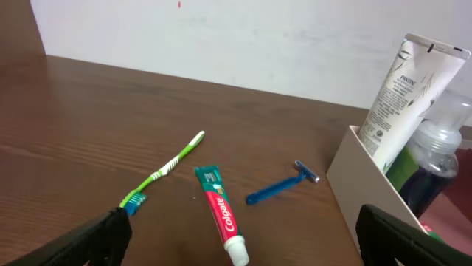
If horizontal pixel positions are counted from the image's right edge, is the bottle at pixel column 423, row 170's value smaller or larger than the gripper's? smaller
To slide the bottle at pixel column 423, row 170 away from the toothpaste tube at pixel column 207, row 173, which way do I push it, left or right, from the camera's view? right
